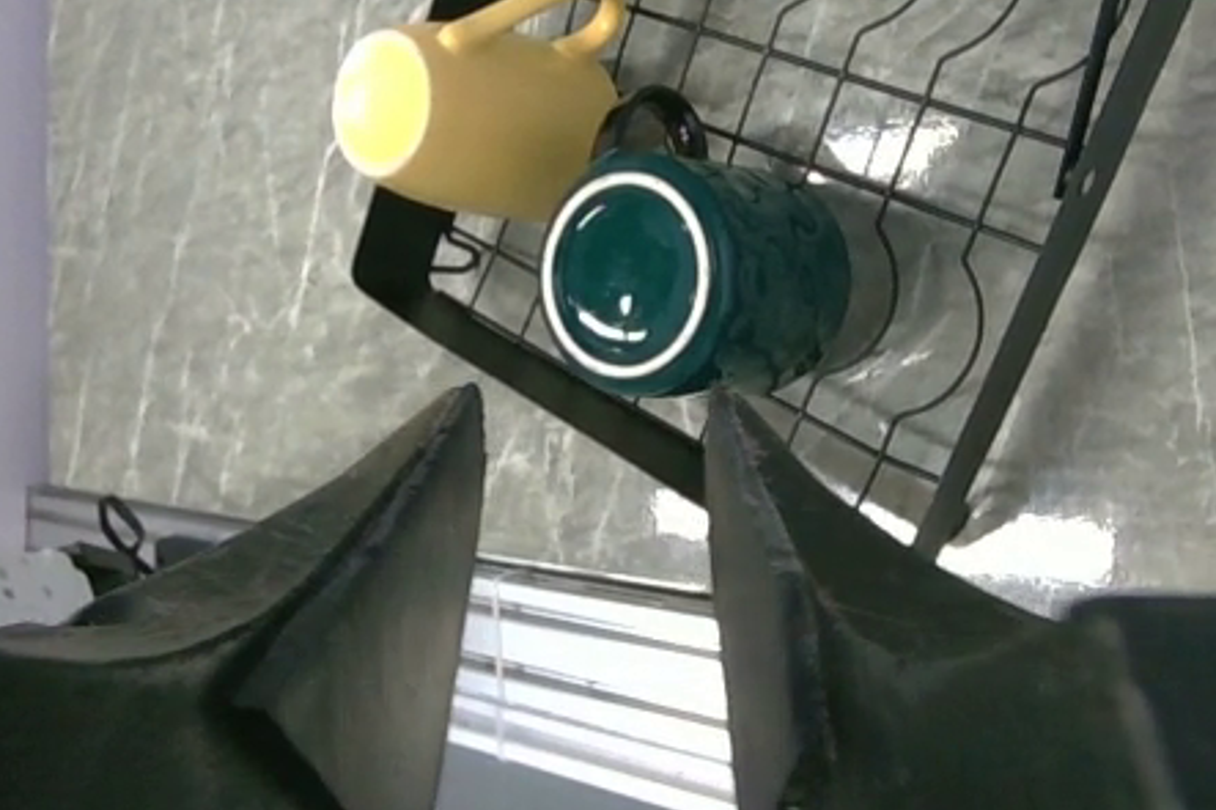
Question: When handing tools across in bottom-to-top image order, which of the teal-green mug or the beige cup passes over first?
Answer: the teal-green mug

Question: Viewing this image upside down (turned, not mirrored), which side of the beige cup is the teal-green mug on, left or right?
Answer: left

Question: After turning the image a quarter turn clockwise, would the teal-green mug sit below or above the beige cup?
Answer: below

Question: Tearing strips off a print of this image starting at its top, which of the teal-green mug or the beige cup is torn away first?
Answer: the beige cup

